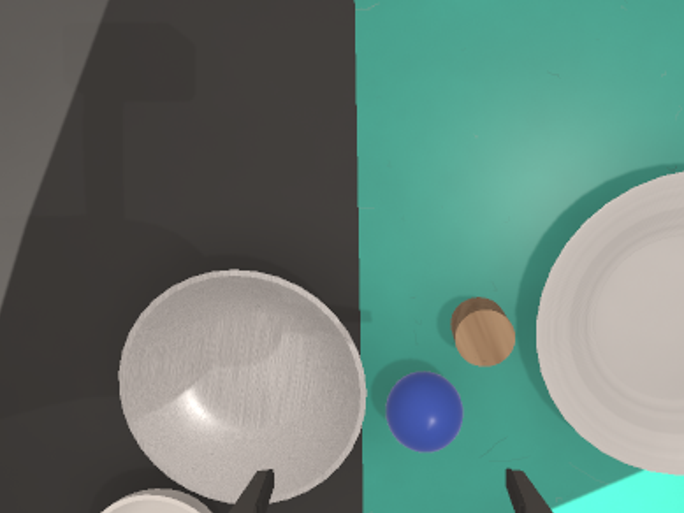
the point at x=623, y=359 to the cylinder @ x=482, y=332 dist: 0.082 meters
3D distance between the ball @ x=424, y=411 and the bowl @ x=241, y=385: 0.105 meters
the bowl @ x=241, y=385 camera distance: 0.297 meters
line length the point at x=477, y=362 to the point at x=528, y=62: 0.152 meters
the point at x=354, y=104 distance from viewpoint: 0.264 meters
sensor-to-cylinder @ x=482, y=332 distance: 0.258 meters
d(the point at x=586, y=324, the point at x=593, y=99): 0.115 meters
